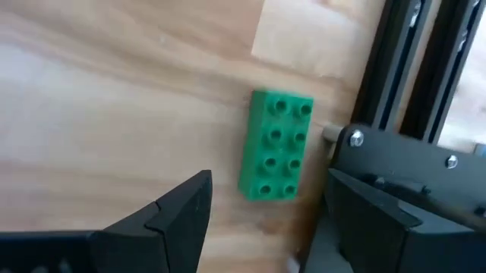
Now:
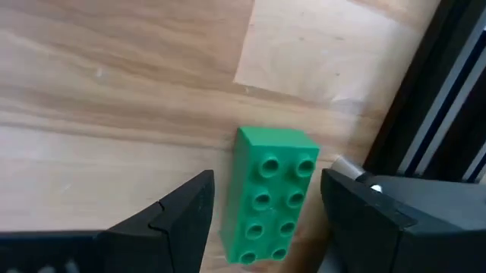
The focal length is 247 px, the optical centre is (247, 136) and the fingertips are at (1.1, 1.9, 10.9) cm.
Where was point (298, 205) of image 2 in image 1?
[302, 144]
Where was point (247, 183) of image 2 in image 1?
[265, 121]
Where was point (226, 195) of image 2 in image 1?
[244, 141]
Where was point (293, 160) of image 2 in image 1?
[296, 104]
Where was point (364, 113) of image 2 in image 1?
[343, 89]
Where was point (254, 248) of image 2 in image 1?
[269, 181]
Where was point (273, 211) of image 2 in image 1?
[282, 152]
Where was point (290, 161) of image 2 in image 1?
[294, 105]
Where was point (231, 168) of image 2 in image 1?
[248, 122]
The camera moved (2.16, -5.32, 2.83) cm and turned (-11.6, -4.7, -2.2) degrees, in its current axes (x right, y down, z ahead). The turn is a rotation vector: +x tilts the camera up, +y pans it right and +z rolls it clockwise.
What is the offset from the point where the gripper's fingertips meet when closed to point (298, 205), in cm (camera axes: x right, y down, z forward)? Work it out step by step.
Match in image 1: (302, 144)
Lens distortion: small
With the camera's turn undone = (302, 144) rotated by (11.6, 4.7, 2.2) degrees = (325, 96)
Shift in y = 96 − 205 = -109 px
Pixels from centre = 96 − 136 = -40 px
Depth = (focal length × move down − pixels from centre × move ahead) / shift = (247 × (-5.32) − (-40) × 2.83) / (-109) = (-1314.04 − (-113.2)) / (-109) = -1200.84 / (-109) = 11.0 cm
Right of the camera = (x − centre x) × depth / focal length = (298 − 247) × 11.0 / 247 = 2.3 cm
Down from the camera = (y − centre y) × depth / focal length = (205 − 136) × 11.0 / 247 = 3.1 cm
From the fingertips = (right, down, depth) − fingertips = (2.3, 3.1, 11.0) − (1.1, 1.9, 10.9) = (1.2, 1.2, 0.1) cm
Between the fingers? maybe
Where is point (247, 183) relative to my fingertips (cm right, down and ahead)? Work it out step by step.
Match in image 1: (265, 121)
Lens distortion: small
With the camera's turn undone = (265, 121) rotated by (11.6, 4.7, 2.2) degrees = (288, 70)
Shift in y = 70 − 183 = -113 px
Pixels from centre = 70 − 136 = -66 px
Depth = (focal length × move down − pixels from centre × move ahead) / shift = (247 × (-5.32) − (-66) × 2.83) / (-113) = (-1314.04 − (-186.78)) / (-113) = -1127.26 / (-113) = 10.0 cm
Right of the camera = (x − centre x) × depth / focal length = (247 − 247) × 10.0 / 247 = 0.0 cm
Down from the camera = (y − centre y) × depth / focal length = (183 − 136) × 10.0 / 247 = 1.9 cm
From the fingertips = (right, down, depth) − fingertips = (0.0, 1.9, 10.0) − (1.1, 1.9, 10.9) = (-1.1, 0.0, -0.9) cm
Between the fingers? yes
